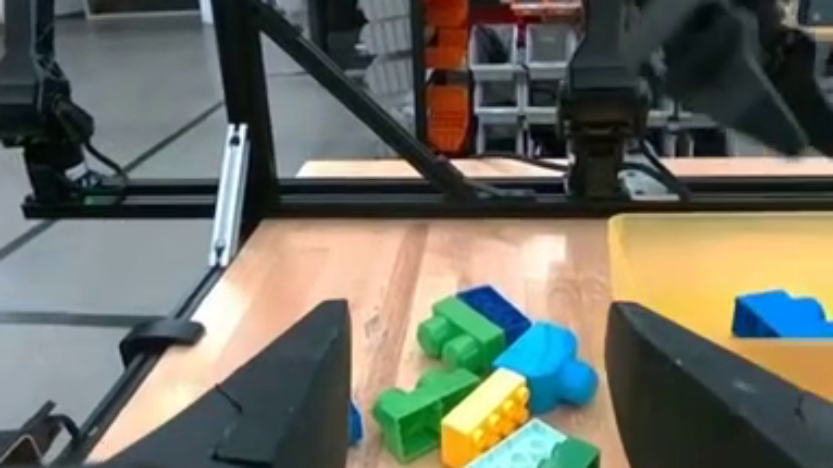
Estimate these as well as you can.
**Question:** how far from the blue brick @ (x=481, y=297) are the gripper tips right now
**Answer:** ~437 mm

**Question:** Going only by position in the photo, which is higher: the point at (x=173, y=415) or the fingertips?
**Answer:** The fingertips

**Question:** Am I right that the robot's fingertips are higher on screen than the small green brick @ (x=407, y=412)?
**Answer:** Yes

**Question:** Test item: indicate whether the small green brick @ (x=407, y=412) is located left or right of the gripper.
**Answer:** Left

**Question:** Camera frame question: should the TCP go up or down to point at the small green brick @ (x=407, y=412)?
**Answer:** Down

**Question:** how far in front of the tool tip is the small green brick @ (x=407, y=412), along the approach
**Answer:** ~250 mm

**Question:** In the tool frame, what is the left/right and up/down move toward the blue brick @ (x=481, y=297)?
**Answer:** Right by 37 mm and down by 197 mm

